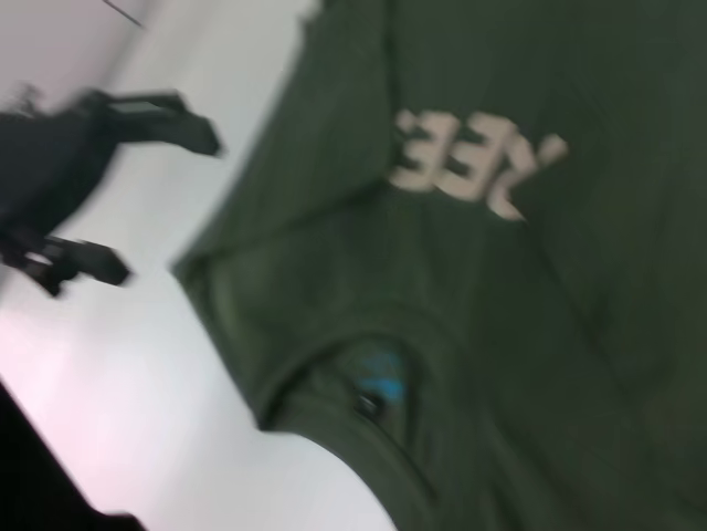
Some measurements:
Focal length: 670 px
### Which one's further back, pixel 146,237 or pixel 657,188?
Pixel 146,237 is deeper.

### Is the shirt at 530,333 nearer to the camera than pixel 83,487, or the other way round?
The shirt at 530,333.

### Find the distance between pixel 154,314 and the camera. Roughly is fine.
Depth: 578 millimeters.

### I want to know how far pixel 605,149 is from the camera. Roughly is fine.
It's roughly 341 millimeters from the lens.

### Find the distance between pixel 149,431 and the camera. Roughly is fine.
It's roughly 522 millimeters from the lens.

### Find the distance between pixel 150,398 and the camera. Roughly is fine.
Roughly 541 millimeters.

